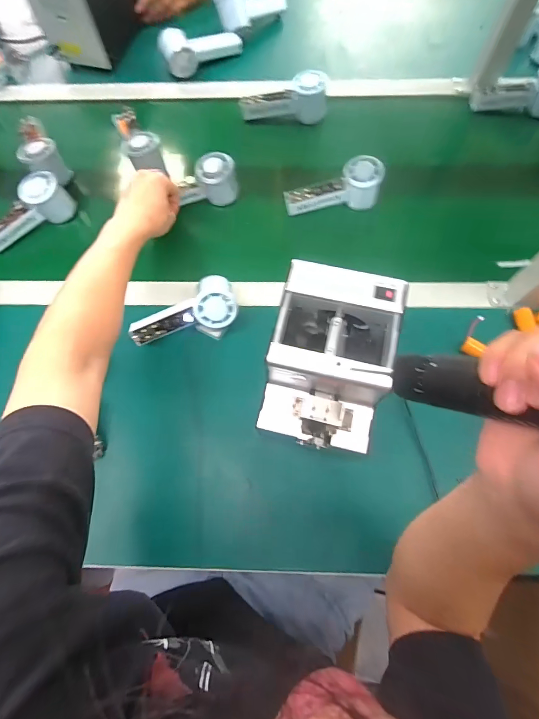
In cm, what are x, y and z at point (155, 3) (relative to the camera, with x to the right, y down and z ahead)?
(-23.7, -73.7, 74.8)

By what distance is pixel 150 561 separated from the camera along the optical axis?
16.38 inches

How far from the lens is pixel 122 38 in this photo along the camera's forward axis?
73.5 centimetres

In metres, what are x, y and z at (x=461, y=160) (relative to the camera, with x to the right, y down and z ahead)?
(0.427, -0.443, 0.803)

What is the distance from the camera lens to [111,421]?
490 mm

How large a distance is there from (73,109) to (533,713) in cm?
141.8

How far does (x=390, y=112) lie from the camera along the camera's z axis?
764mm

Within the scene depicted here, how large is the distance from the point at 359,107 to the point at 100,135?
0.528 m

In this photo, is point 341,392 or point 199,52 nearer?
point 341,392

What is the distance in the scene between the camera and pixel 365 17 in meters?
0.774

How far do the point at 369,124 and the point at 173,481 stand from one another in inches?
32.24

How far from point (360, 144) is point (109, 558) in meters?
0.922

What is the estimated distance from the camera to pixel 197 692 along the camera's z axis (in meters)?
0.266

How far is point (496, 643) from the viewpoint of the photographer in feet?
2.380

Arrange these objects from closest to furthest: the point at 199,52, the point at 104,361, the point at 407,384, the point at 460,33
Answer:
the point at 407,384
the point at 104,361
the point at 199,52
the point at 460,33

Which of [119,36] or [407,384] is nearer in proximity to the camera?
[407,384]

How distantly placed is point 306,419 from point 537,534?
0.221 metres

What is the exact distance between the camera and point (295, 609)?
1.781 ft

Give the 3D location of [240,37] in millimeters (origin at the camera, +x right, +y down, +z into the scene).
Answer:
(-59, -658, 737)

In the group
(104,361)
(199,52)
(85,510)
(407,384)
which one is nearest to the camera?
(407,384)

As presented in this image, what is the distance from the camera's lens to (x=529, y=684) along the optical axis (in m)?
0.677

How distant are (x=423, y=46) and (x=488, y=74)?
0.789ft

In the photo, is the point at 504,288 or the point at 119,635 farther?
the point at 504,288
